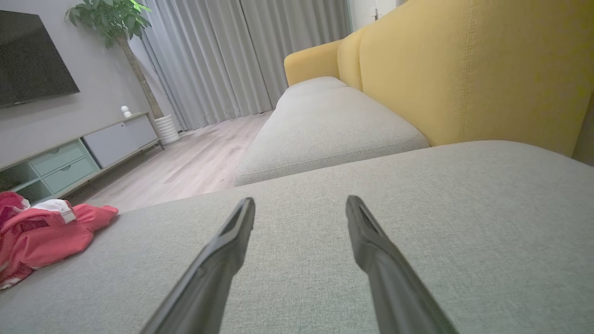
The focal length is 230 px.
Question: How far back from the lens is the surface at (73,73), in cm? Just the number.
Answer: 223.6

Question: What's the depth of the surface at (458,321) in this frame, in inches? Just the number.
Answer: 6.4

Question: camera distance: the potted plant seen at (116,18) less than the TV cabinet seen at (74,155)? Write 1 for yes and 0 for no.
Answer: 0

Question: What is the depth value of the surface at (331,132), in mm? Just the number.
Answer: 673

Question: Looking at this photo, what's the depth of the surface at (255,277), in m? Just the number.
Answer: 0.238

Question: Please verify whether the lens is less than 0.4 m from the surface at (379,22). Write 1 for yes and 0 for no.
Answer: 0

